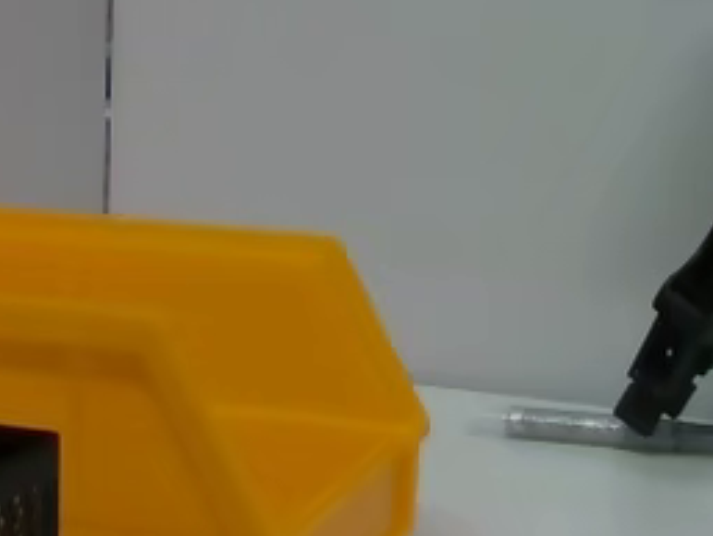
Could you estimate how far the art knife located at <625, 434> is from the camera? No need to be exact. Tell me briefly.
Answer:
Estimated at 78 cm.
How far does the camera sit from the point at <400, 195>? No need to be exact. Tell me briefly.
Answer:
The depth is 89 cm.
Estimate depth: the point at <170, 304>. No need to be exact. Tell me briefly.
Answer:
The camera is 58 cm from the point at <170, 304>.
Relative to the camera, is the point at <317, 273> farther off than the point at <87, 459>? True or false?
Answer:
True
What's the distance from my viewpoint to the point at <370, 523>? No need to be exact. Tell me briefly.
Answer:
It's roughly 52 cm from the lens.
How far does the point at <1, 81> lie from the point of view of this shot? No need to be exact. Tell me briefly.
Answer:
It's about 83 cm away.
